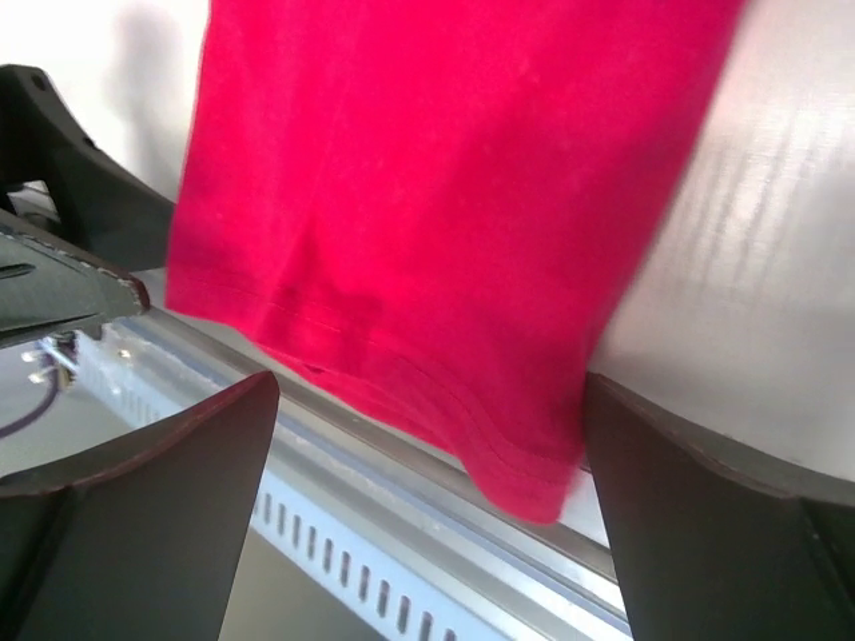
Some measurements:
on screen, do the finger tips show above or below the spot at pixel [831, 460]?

In the image, the finger tips are above the spot at pixel [831, 460].

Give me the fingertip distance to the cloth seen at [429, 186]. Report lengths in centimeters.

The gap is 6.3 centimetres.

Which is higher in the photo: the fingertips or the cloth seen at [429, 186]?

The cloth seen at [429, 186] is higher in the photo.

